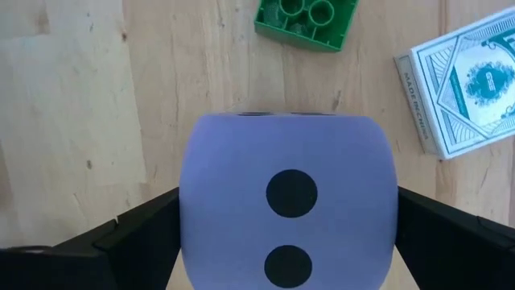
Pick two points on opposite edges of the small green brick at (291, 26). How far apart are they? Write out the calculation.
Actual span ~ 4.8 cm
Endpoints: (255, 26), (349, 26)
Apparent span = 349 - 255 = 94 px
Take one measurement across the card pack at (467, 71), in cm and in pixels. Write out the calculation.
Actual span ~ 6.5 cm
Endpoints: (452, 32), (494, 142)
Apparent span = sqrt((494 - 452)**2 + (142 - 32)**2) = 118 px
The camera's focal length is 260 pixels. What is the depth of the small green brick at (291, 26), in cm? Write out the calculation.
Depth = focal length * actual span / apparent span = 260 * 4.8 / 94 = 13.3 cm
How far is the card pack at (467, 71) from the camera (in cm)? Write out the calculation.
Depth = focal length * actual span / apparent span = 260 * 6.5 / 118 = 14.3 cm
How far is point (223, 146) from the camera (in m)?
0.087
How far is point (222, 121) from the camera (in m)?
0.091
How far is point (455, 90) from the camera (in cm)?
14.0
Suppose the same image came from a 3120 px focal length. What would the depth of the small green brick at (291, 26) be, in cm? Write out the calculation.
Depth = focal length * actual span / apparent span = 3120 * 4.8 / 94 = 159.3 cm
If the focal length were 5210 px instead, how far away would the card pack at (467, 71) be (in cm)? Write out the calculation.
Depth = focal length * actual span / apparent span = 5210 * 6.5 / 118 = 287.0 cm
